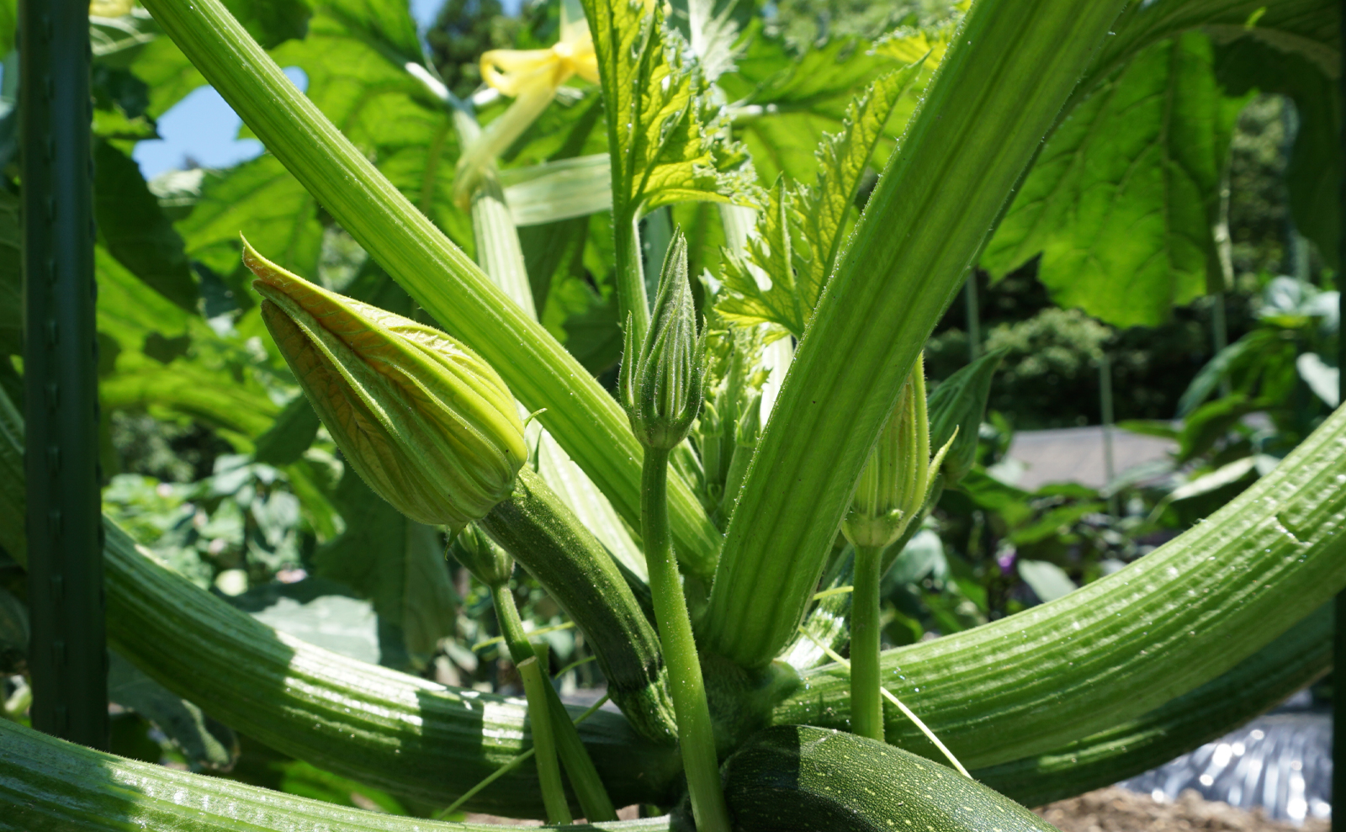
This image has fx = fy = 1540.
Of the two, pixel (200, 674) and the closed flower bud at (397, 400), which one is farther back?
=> Measured from the camera, the farther of pixel (200, 674) and the closed flower bud at (397, 400) is pixel (200, 674).
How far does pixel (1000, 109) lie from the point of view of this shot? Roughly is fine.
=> The z-distance from the camera to pixel (1000, 109) is 34 centimeters.
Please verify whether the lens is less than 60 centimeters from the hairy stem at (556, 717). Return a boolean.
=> True
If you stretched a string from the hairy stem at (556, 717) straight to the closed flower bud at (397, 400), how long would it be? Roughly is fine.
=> The distance of the hairy stem at (556, 717) from the closed flower bud at (397, 400) is about 12 centimeters.
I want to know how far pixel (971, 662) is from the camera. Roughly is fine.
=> The camera is separated from pixel (971, 662) by 44 centimeters.
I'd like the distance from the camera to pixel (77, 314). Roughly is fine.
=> As far as I can tell, pixel (77, 314) is 43 centimeters from the camera.
